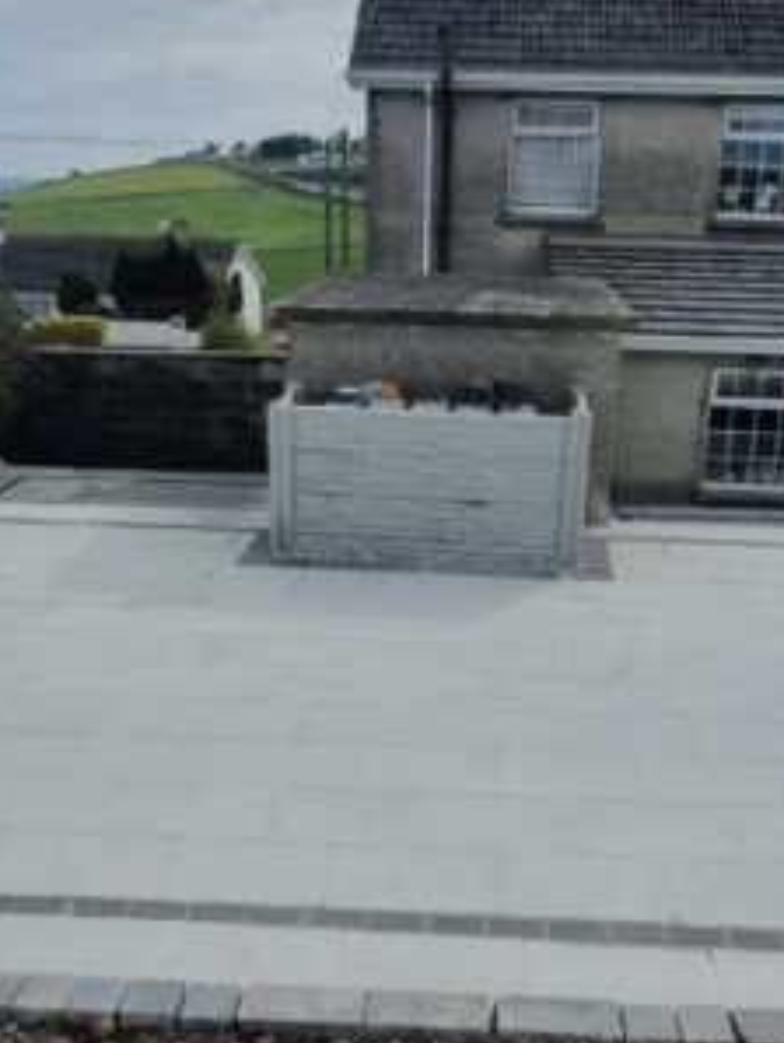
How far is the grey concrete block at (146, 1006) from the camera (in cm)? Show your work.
Endpoints: (120, 1003), (181, 1003)
Actual size ≈ 20.7 cm
Size in pixels = 181 - 120 = 61 px
Focal length ≈ 1100 px
Depth = focal length × actual size / size in pixels = 1100 × 20.7 / 61 = 373.3 cm
